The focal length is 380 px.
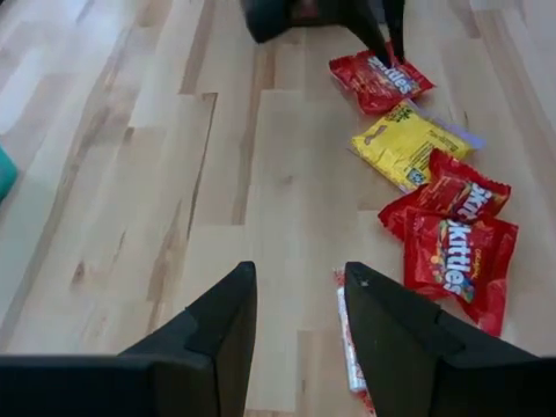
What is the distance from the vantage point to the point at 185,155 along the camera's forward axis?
13.36 inches

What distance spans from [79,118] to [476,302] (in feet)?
1.288

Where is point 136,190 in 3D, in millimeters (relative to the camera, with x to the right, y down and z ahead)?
(-124, -16, 324)

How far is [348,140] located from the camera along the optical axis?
32.8cm

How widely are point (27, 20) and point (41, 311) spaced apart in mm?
441

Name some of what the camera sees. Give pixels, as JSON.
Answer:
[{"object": "thin twisted roll", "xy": [350, 341]}]

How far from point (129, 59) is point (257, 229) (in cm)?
28.1

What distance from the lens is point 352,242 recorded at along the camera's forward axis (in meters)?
0.276

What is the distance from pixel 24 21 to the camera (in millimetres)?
503

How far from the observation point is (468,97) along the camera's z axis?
13.41 inches

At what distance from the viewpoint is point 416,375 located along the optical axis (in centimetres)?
6.6

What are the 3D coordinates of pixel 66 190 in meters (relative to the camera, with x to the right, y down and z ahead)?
(-0.192, -0.016, 0.333)

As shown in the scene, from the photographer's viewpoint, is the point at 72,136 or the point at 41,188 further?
the point at 72,136

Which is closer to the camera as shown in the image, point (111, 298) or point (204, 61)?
point (111, 298)

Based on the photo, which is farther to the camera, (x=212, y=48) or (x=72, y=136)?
(x=212, y=48)

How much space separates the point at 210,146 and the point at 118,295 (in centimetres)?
15.1

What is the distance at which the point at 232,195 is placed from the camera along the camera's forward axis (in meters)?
0.311

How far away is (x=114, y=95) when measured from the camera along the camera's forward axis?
0.396 m
